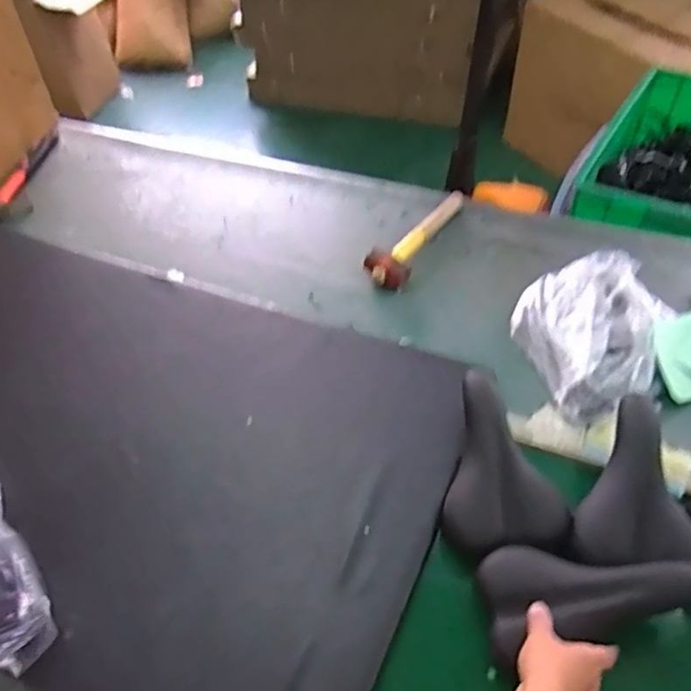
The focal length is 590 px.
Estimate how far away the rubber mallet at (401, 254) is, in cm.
114.4
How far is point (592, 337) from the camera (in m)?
0.911
